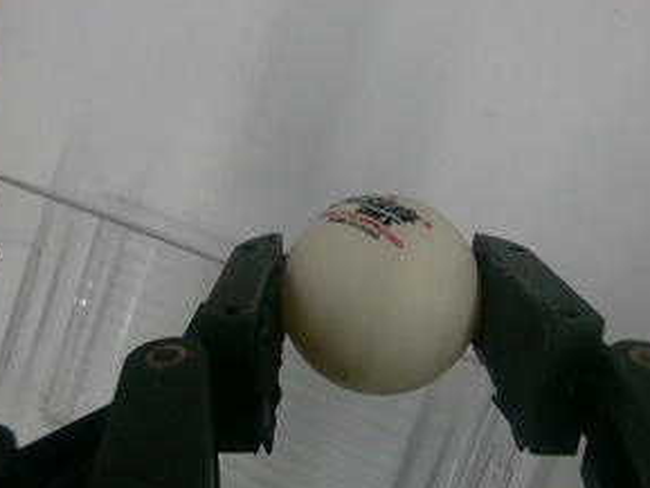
dist the surface at (437,66) to the surface at (68,59)? Use cm. No need to be exact.
=> ~23 centimeters
Camera-to-surface at (473,457) range? Use cm. No need to be exact.
=> ~24 centimeters
What's the depth of the surface at (223,102) in this frame? Use cm. No need to be exact.
=> ~28 centimeters
The surface at (68,59) and the surface at (536,127): which is further from the camera?
=> the surface at (68,59)
